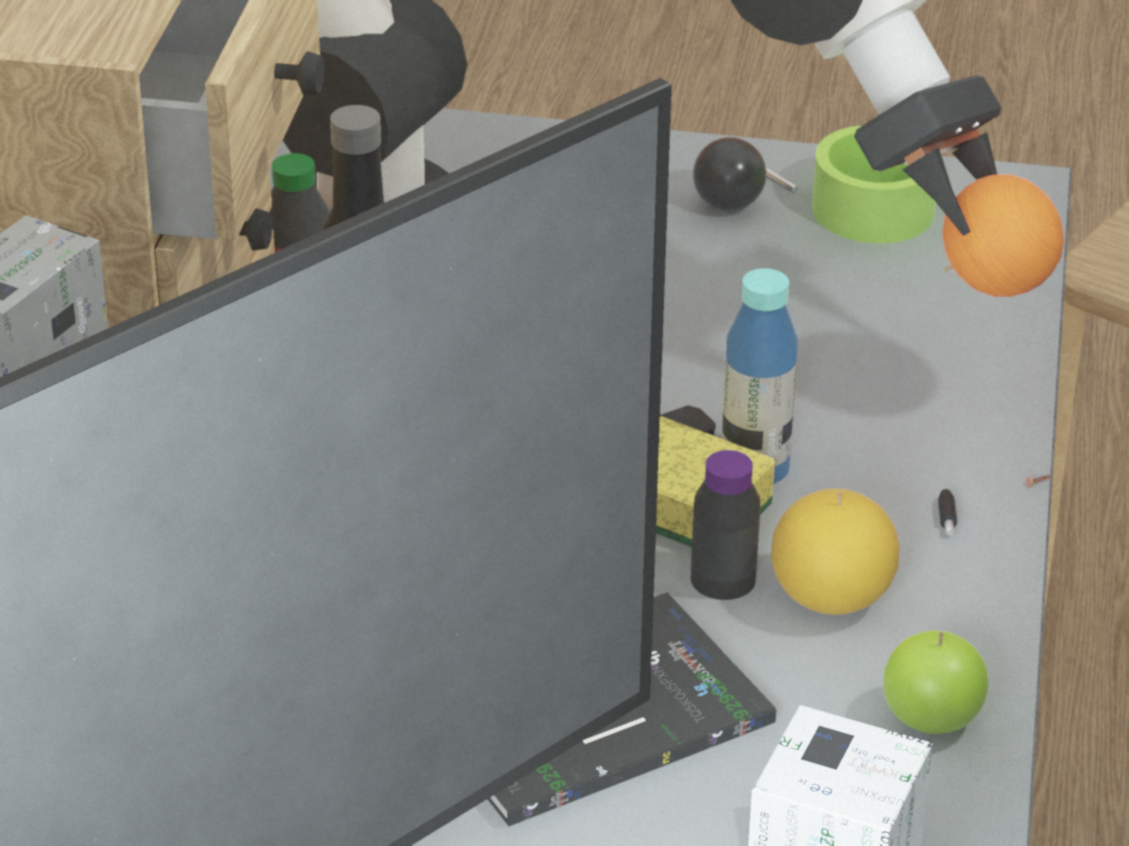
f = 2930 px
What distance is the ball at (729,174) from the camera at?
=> The picture puts the ball at (729,174) at a depth of 7.3 feet.
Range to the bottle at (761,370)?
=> Seen from the camera, the bottle at (761,370) lies at a depth of 6.3 feet.
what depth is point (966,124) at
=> The z-distance from the camera to point (966,124) is 6.4 feet.
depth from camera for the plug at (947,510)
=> The picture puts the plug at (947,510) at a depth of 6.4 feet.
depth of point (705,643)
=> Looking through the camera, point (705,643) is about 6.0 feet away.
